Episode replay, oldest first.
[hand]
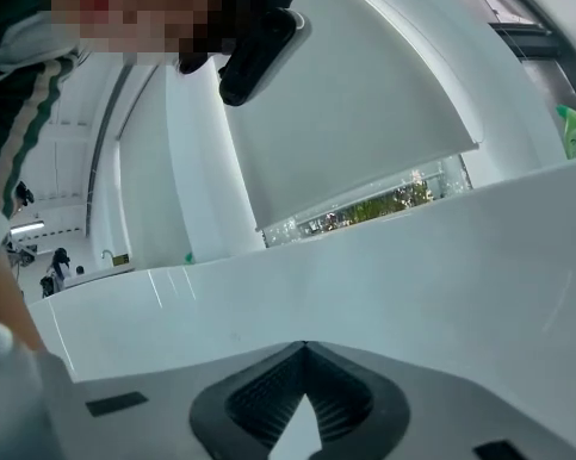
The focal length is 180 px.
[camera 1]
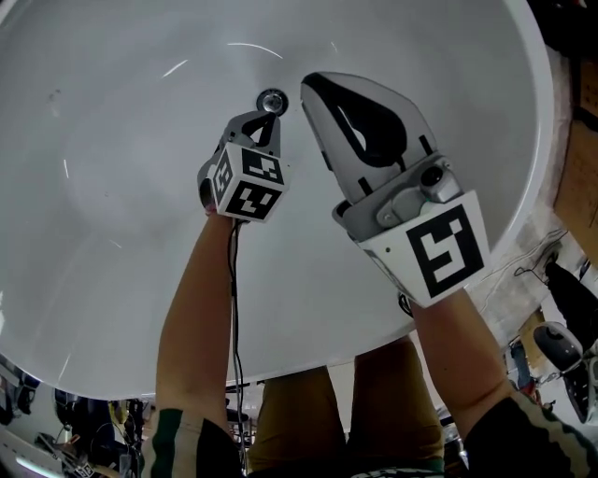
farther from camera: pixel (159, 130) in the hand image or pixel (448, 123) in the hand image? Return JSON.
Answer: {"value": "pixel (159, 130) in the hand image"}
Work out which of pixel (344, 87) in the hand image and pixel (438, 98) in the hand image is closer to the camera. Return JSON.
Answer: {"value": "pixel (438, 98) in the hand image"}
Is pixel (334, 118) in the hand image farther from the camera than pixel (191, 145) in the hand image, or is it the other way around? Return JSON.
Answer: {"value": "pixel (191, 145) in the hand image"}
